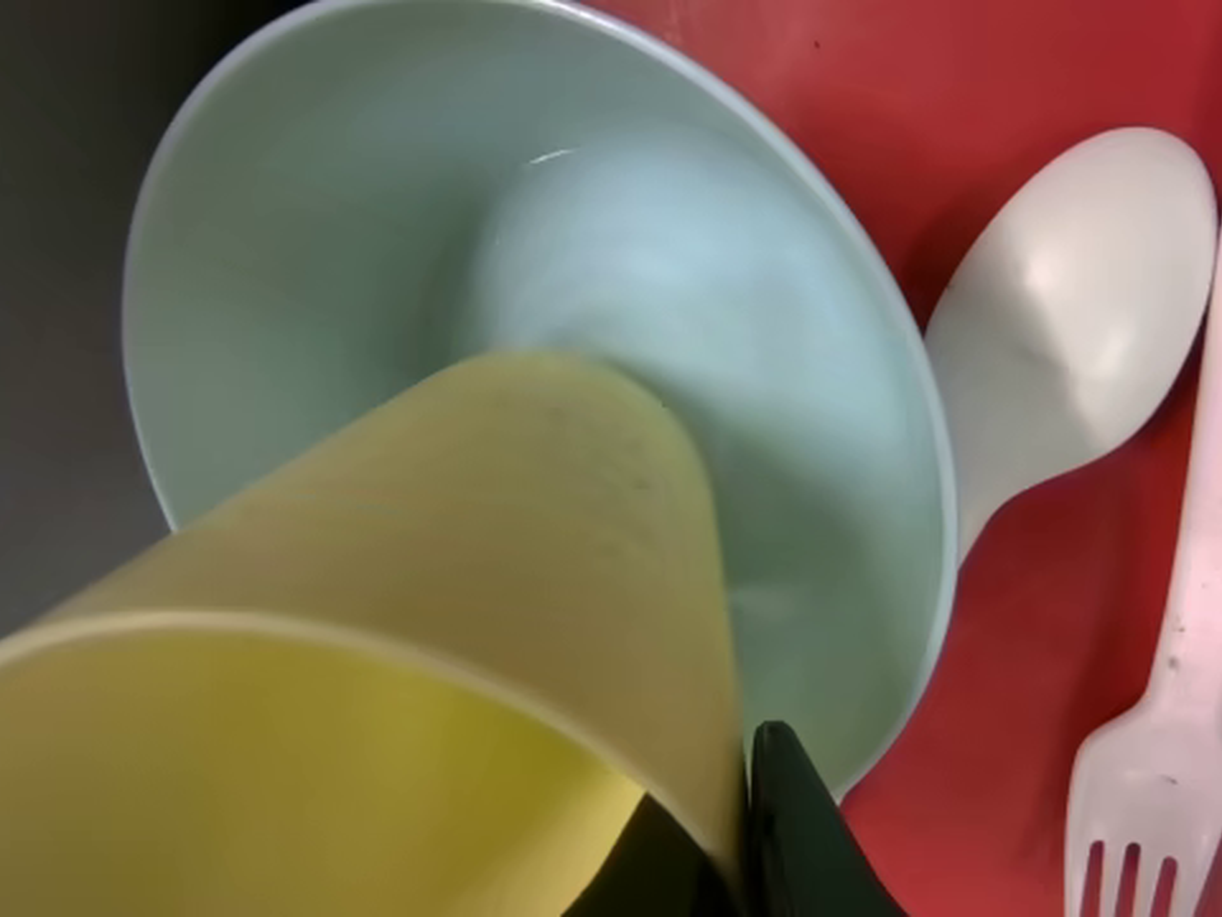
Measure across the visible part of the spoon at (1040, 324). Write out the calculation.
Real span ≈ 3.5 cm
Edges: (965, 261), (1148, 414)
Span in pixels = √((1148 - 965)² + (414 - 261)²) = 239 px
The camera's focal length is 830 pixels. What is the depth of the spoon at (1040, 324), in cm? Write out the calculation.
Depth = focal length · real span / span in pixels = 830 · 3.5 / 239 = 12.2 cm
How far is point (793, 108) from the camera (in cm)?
12.3
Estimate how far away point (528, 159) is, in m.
0.127
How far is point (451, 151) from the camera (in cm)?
12.0
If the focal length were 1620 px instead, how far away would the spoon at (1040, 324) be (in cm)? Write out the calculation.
Depth = focal length · real span / span in pixels = 1620 · 3.5 / 239 = 23.7 cm
